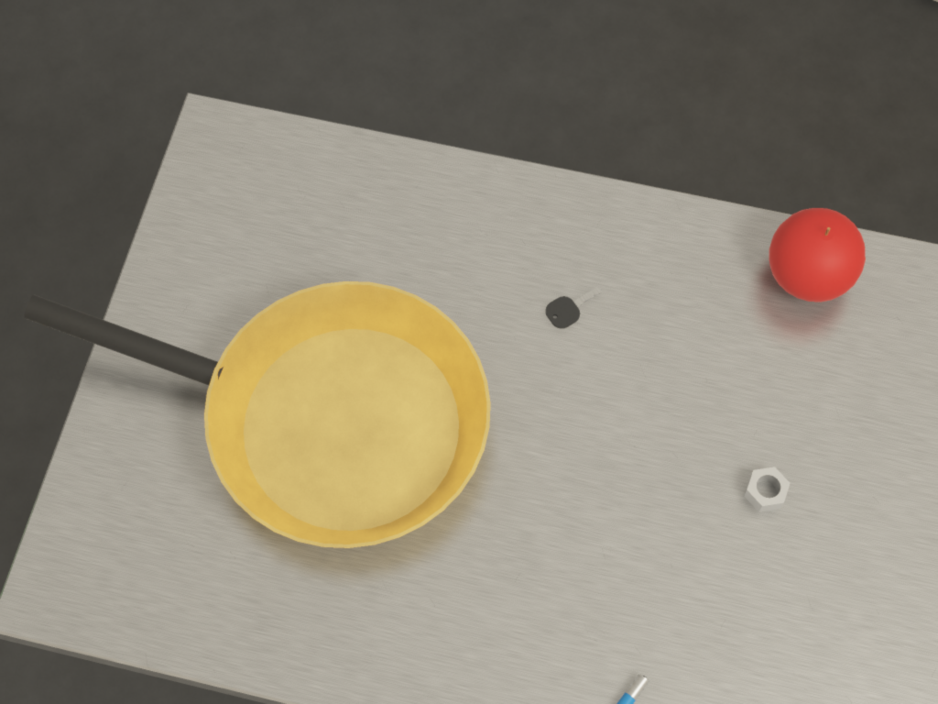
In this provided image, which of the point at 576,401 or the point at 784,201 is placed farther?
the point at 784,201

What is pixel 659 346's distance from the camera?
131.1 cm

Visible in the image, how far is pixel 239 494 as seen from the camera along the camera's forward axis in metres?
1.217

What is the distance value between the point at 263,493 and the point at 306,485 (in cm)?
3.7

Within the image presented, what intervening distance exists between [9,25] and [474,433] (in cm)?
132.1

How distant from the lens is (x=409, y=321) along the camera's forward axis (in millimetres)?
1297

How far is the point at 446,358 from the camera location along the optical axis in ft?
4.227

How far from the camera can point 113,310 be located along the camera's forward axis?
4.358 feet

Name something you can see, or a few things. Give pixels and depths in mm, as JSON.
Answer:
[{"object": "pan", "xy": [329, 408], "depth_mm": 1285}, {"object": "key", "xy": [567, 309], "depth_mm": 1323}]

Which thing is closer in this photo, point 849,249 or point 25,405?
point 849,249

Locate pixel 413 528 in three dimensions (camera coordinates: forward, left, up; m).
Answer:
(1.198, 0.045, -0.143)

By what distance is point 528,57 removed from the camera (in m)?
2.194

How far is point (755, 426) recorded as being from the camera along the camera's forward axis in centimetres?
128.0

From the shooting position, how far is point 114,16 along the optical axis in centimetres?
222.8

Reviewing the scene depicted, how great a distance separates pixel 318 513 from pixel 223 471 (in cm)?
8.7

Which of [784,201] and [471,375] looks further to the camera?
[784,201]

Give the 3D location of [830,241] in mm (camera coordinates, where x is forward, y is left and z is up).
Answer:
(1266, -309, 94)

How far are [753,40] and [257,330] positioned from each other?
1.191m
